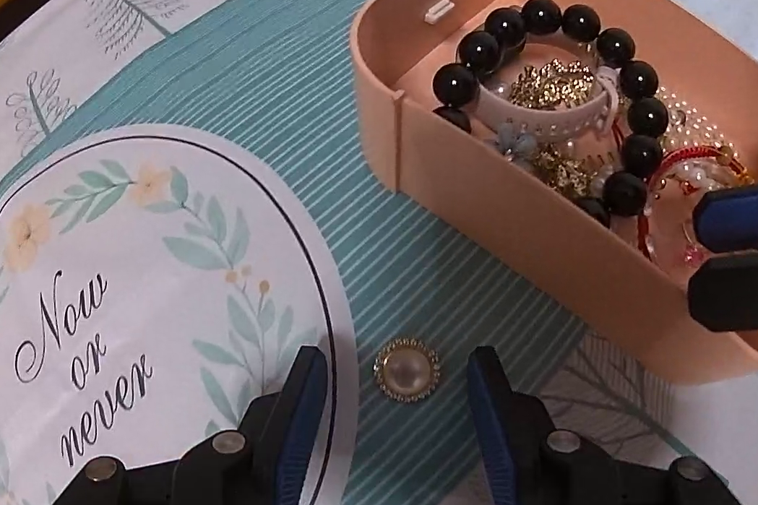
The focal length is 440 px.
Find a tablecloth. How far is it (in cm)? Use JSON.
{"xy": [238, 87], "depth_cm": 17.5}
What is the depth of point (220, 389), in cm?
12.5
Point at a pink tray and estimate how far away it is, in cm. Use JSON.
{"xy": [447, 188], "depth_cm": 13.1}
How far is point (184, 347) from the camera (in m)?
0.130
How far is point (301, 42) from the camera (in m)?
0.187
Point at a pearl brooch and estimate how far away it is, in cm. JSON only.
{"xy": [409, 377], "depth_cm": 12.7}
